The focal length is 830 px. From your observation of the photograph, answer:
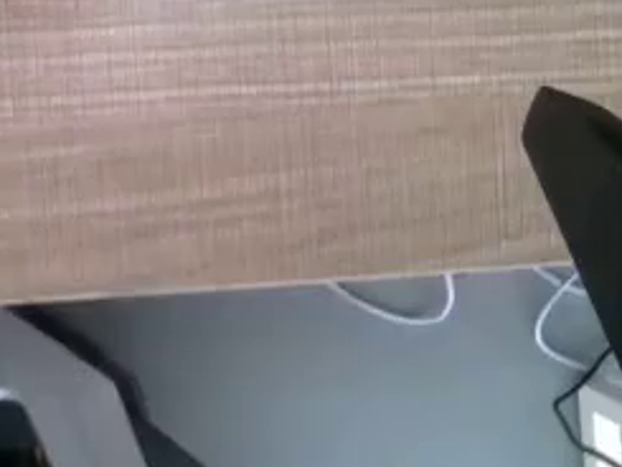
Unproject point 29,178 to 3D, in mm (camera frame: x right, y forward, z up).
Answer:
(-92, 262, 18)

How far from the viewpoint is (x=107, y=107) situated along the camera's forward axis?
26.5cm

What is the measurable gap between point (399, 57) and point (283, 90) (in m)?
0.041

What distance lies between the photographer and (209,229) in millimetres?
278

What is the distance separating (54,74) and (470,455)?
101.1cm

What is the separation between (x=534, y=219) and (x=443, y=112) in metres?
0.048

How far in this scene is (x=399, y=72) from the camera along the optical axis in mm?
287

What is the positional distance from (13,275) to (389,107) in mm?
138

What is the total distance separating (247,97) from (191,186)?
0.035 meters

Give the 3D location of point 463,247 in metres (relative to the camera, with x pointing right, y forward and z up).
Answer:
(0.050, 0.298, -0.004)

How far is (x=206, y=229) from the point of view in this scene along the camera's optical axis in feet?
0.910

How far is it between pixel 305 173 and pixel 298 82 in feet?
0.101

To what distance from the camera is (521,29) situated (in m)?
0.295

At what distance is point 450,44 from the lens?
29.0 centimetres

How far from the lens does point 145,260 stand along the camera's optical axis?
27.3 cm

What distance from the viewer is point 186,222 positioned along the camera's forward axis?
0.903 feet

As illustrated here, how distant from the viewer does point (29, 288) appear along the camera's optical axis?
0.265m

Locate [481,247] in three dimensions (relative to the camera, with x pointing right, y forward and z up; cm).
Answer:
(5.6, 29.9, -0.4)
